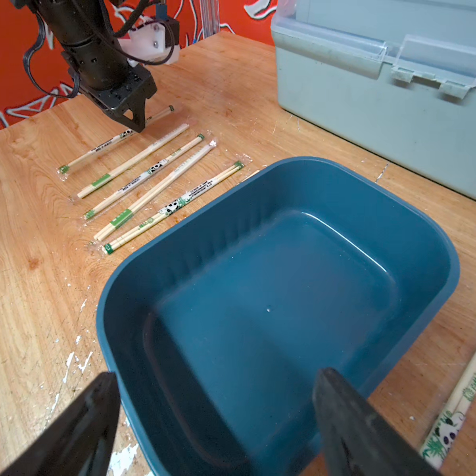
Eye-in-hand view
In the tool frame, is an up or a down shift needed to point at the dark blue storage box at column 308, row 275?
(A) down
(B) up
A
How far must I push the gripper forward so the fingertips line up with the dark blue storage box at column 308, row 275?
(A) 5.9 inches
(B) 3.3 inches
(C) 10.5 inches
A
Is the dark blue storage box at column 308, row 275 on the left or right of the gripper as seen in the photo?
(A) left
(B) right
B
